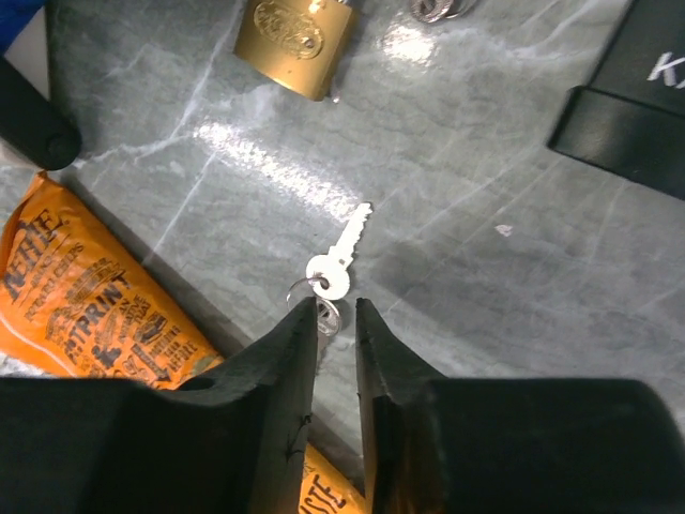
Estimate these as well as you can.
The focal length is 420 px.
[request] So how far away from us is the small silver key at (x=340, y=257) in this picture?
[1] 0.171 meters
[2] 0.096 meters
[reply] [1] 0.171 meters
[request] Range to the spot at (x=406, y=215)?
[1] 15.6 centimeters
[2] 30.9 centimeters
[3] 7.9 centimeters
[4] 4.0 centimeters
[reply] [1] 15.6 centimeters
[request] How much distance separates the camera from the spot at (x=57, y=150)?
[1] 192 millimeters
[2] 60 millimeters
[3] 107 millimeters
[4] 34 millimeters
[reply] [1] 192 millimeters
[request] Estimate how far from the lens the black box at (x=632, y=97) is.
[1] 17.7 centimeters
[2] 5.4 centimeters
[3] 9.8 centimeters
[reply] [3] 9.8 centimeters
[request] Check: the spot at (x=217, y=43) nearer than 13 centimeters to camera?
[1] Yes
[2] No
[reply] [2] No
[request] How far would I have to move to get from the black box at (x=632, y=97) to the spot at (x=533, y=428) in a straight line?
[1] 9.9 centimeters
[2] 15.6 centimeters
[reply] [1] 9.9 centimeters
